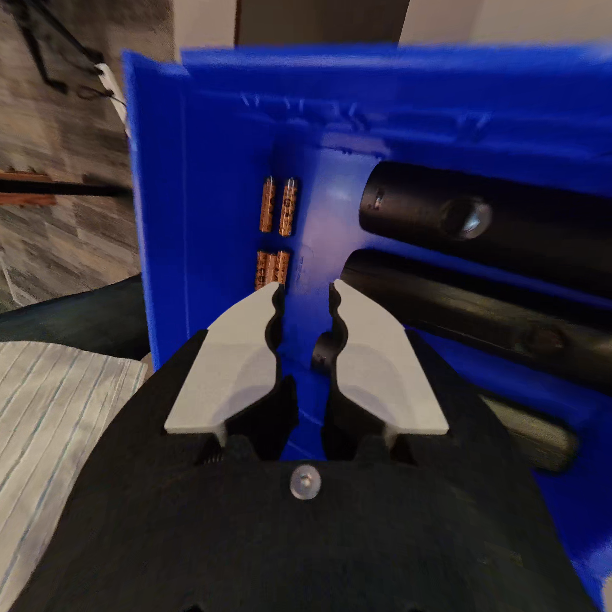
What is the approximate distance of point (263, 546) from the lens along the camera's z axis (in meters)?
0.041

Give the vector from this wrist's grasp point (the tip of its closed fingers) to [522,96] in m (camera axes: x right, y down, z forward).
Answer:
(0.058, -0.047, -0.073)

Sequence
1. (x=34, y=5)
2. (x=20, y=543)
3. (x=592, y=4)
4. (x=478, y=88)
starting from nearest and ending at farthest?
1. (x=478, y=88)
2. (x=592, y=4)
3. (x=20, y=543)
4. (x=34, y=5)

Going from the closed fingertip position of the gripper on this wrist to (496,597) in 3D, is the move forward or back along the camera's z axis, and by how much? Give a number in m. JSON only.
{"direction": "back", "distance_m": 0.106}

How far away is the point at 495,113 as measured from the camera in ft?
0.266

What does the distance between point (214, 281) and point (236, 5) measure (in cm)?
19.4

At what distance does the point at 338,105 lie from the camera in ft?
0.336

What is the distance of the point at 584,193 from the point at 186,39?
0.953 ft

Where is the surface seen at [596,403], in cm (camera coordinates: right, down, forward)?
(17.8, 5.9, 15.7)

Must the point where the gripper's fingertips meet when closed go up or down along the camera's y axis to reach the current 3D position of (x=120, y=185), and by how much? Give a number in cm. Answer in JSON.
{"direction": "up", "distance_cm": 67.4}

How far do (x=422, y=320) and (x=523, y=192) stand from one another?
84 millimetres

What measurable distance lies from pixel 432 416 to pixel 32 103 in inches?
103.62

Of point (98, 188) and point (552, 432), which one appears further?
point (98, 188)

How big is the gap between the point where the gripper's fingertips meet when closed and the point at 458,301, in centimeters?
9.1

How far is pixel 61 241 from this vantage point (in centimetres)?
196.5

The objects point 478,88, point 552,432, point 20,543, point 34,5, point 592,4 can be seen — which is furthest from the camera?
point 34,5

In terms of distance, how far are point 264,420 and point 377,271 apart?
0.128 meters

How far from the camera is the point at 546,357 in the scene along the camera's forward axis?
142 millimetres

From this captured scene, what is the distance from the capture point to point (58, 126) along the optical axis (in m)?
1.541

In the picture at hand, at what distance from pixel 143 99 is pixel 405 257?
16.9cm

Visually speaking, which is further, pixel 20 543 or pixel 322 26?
pixel 20 543

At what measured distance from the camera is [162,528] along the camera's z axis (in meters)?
0.043

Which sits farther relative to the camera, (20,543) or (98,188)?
(98,188)

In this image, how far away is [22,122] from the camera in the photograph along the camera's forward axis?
169.7cm

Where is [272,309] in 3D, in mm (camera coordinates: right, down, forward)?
(-13, 1, 104)

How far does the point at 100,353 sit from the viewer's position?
1.283ft

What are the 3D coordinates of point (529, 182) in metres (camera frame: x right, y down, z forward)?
(0.115, -0.063, 0.132)
